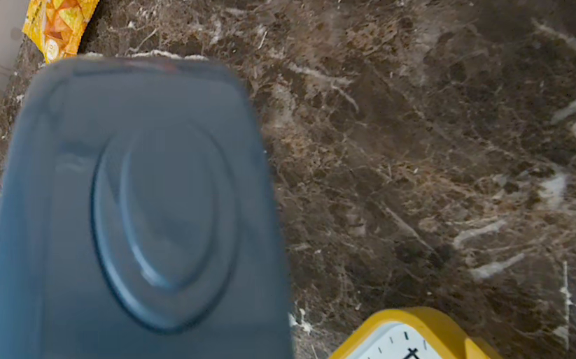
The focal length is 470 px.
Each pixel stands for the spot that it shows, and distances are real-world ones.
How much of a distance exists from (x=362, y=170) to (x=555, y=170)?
8.6 centimetres

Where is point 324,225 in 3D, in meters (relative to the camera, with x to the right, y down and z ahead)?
(0.018, 0.026, 0.310)

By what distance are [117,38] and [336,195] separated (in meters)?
0.277

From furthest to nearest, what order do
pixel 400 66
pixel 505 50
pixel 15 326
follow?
1. pixel 400 66
2. pixel 505 50
3. pixel 15 326

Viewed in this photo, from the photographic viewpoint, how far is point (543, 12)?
275 millimetres

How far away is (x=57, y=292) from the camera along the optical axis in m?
0.054

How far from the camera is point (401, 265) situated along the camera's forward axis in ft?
0.940

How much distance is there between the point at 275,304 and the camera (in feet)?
0.219

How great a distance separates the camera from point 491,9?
28.6 cm

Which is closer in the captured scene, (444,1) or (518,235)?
(518,235)

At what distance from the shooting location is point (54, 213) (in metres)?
0.056

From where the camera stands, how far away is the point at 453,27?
0.965 ft

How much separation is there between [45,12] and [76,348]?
51.1cm

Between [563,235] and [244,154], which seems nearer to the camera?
[244,154]

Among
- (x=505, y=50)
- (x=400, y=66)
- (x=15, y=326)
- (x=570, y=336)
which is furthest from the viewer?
(x=400, y=66)

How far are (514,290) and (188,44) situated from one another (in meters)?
0.274

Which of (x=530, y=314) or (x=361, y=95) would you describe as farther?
(x=361, y=95)

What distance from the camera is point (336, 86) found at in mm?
321

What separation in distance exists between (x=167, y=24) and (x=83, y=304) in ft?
1.290

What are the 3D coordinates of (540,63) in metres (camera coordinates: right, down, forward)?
(0.113, -0.052, 0.272)

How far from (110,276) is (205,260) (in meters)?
0.013

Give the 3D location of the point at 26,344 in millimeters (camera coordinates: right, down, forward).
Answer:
(-32, 19, 52)

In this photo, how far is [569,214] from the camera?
25.7 cm
